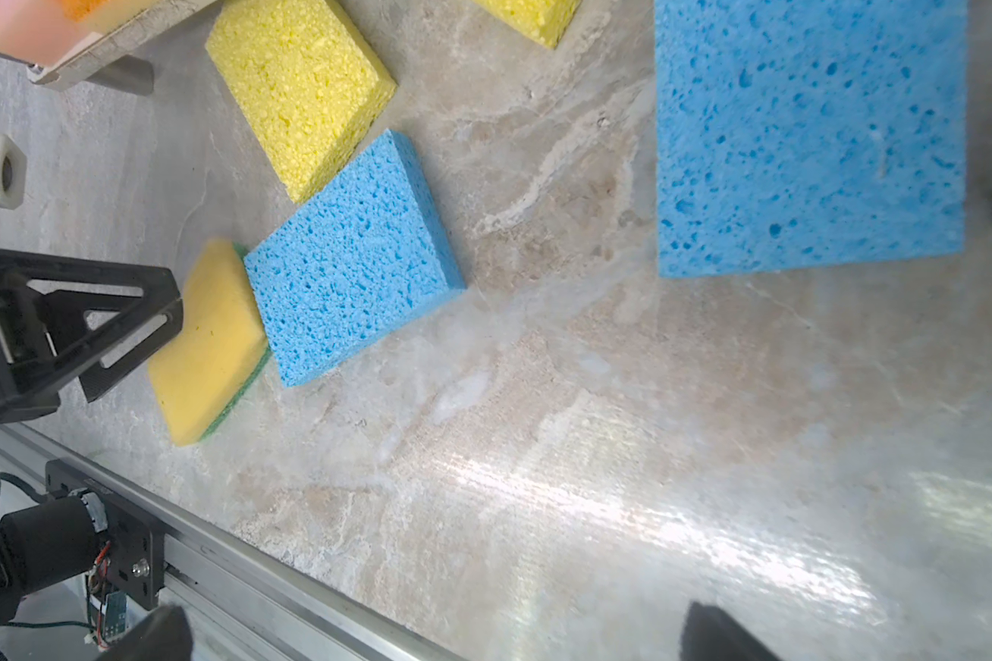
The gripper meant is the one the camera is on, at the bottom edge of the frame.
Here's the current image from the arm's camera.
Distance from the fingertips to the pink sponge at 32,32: 35.1 centimeters.
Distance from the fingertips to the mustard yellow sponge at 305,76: 25.3 centimeters.
